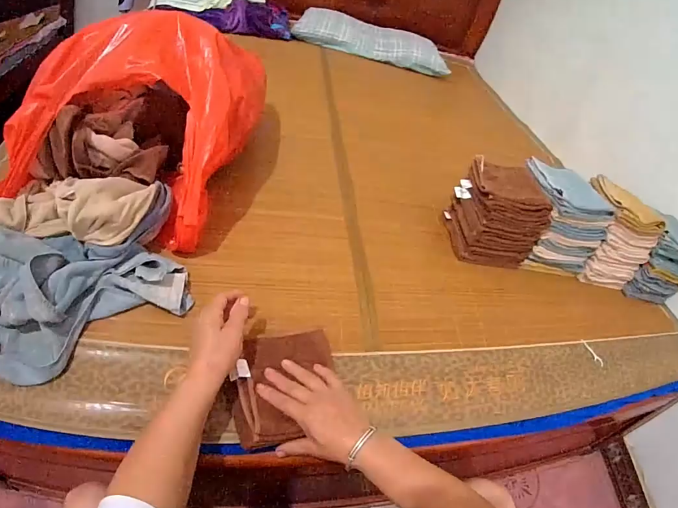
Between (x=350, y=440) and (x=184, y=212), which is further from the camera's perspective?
(x=184, y=212)

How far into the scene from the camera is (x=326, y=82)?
1255mm

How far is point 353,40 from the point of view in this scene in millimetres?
1507

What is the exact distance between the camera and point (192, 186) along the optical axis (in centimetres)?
54.1

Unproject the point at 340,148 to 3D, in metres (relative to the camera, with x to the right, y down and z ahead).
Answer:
(-0.001, -0.254, 0.940)

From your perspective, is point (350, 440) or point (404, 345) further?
point (404, 345)

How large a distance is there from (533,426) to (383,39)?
1.575 m

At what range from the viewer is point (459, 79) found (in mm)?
1689

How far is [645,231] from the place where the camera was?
69.5cm

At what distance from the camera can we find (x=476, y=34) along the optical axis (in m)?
1.878

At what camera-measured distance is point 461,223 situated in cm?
75.9

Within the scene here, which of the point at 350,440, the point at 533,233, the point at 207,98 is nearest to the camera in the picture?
the point at 350,440

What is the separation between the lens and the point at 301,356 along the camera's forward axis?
20.17 inches

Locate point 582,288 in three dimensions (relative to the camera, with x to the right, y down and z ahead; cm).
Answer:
(53.6, 6.8, 76.3)

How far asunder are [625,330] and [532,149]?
87.0 centimetres

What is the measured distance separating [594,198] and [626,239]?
0.127m

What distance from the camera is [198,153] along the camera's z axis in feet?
1.776

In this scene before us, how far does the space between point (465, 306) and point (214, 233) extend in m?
0.441

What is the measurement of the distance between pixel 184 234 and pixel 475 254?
20.38 inches

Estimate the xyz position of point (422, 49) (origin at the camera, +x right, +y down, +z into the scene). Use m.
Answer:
(0.328, -0.912, 1.568)

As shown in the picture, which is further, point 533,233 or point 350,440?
point 533,233

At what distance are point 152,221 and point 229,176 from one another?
23.2 cm

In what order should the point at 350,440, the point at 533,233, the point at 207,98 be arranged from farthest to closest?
the point at 533,233 > the point at 207,98 > the point at 350,440
